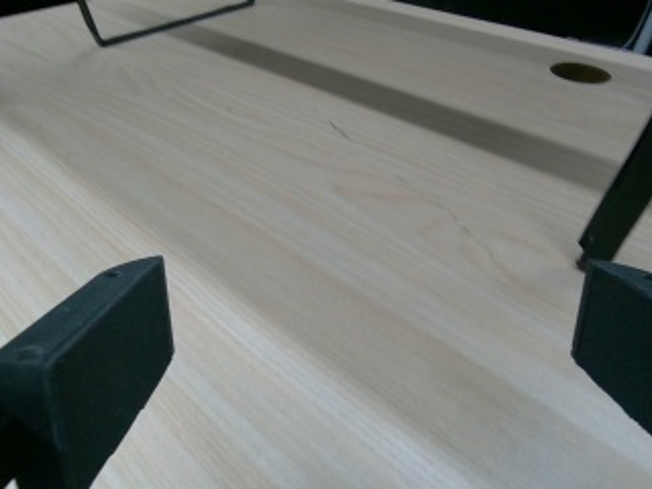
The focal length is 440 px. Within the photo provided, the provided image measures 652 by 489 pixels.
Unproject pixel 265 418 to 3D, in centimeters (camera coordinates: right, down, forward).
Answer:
(-1.2, 3.6, 9.1)

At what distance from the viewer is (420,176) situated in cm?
15.8

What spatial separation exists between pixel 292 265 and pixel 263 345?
27 millimetres

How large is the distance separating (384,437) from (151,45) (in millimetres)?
260

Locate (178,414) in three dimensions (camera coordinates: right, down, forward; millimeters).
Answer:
(-30, 35, 91)

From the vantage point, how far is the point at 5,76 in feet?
0.74

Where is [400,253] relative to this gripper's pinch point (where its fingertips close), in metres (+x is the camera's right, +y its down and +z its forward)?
(0.011, -0.004, 0.015)

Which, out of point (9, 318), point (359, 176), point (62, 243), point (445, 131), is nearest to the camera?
point (9, 318)

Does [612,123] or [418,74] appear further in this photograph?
[418,74]

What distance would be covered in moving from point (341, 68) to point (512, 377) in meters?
0.19

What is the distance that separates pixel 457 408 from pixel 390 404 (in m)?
0.01

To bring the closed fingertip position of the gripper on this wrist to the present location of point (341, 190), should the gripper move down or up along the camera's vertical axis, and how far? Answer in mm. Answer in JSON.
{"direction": "up", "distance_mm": 25}

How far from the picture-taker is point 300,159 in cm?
16.6

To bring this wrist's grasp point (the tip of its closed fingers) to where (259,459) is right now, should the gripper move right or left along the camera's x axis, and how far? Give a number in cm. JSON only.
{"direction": "left", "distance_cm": 2.3}

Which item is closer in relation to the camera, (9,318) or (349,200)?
(9,318)

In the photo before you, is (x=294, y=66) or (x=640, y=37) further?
(x=640, y=37)

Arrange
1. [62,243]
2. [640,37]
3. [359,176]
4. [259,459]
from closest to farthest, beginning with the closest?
[259,459] → [62,243] → [359,176] → [640,37]

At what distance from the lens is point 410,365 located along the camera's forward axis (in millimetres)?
100

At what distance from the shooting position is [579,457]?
85mm

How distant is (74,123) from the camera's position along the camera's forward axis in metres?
0.19

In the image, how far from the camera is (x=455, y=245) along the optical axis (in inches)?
5.13

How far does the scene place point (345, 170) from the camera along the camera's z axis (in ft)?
0.53

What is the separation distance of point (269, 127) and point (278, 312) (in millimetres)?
100

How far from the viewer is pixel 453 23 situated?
11.90 inches

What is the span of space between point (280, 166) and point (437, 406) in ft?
0.34

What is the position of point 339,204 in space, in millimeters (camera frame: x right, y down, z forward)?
(4, -13, 145)

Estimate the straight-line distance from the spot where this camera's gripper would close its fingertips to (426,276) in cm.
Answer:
2.0
